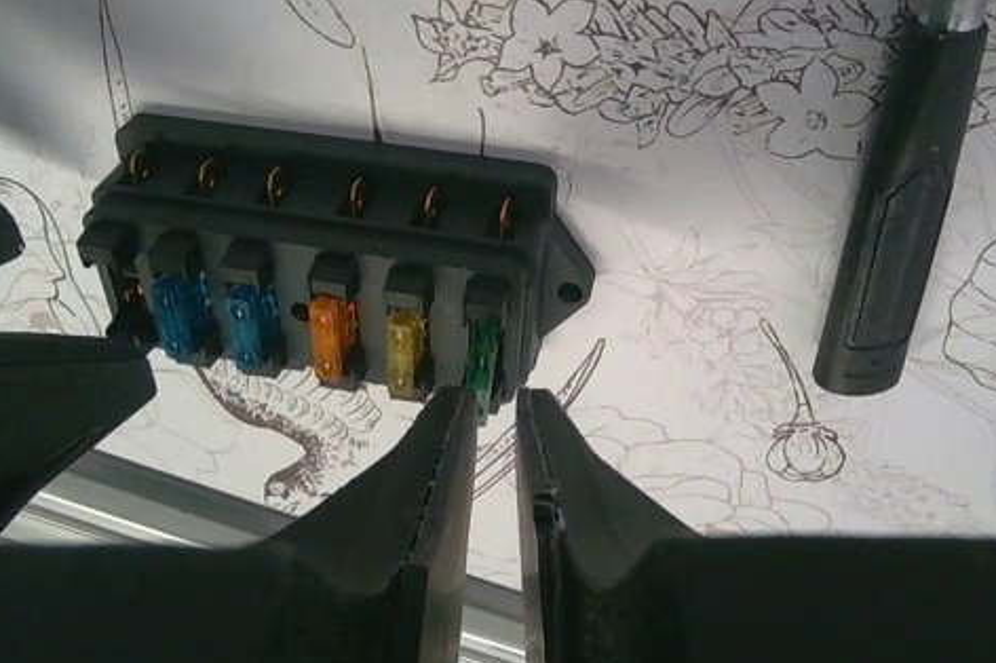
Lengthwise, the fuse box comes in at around 11 cm.
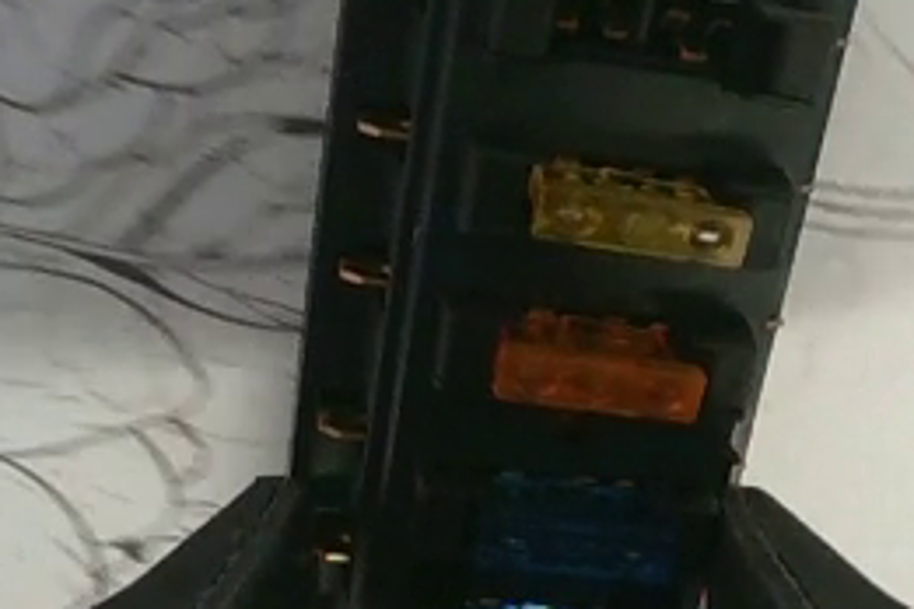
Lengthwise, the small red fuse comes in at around 2 cm.
